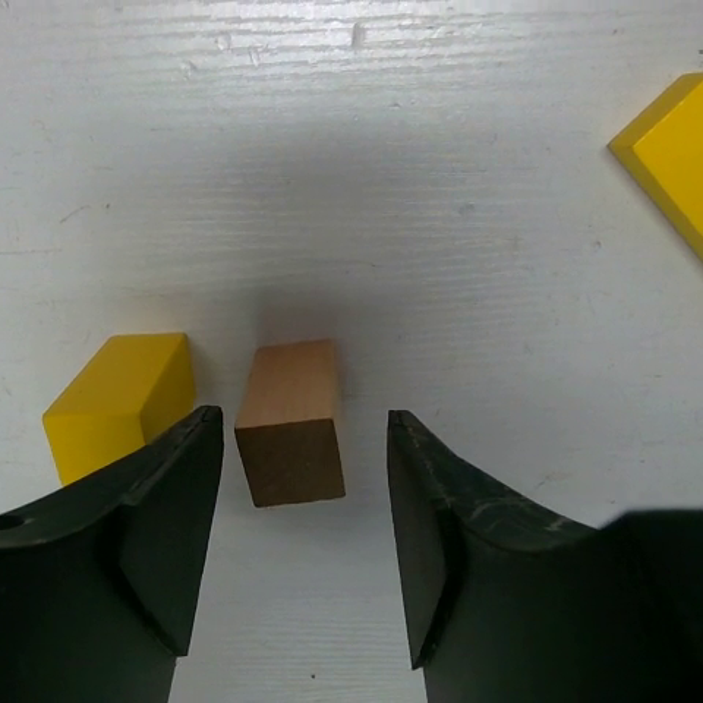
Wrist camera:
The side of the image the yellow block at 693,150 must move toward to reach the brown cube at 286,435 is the left.
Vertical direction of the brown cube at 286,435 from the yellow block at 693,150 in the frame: down
